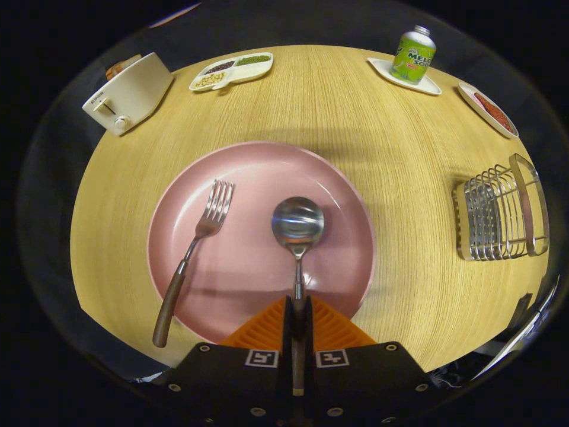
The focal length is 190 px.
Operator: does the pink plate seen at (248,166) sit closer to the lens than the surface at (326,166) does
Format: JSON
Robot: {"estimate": false}
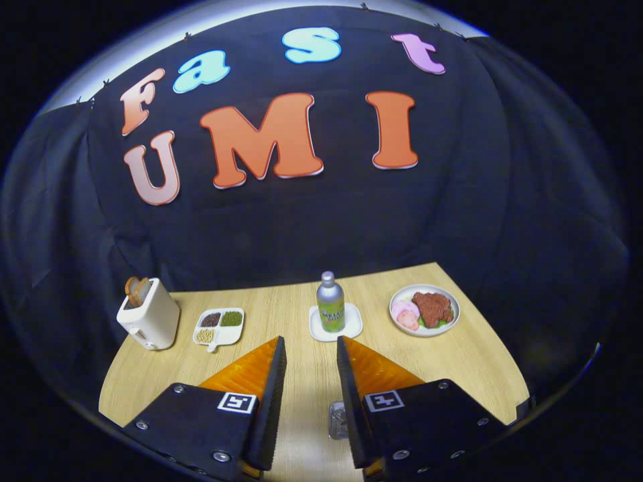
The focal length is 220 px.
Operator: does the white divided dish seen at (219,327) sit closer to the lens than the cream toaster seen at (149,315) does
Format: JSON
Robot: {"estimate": false}
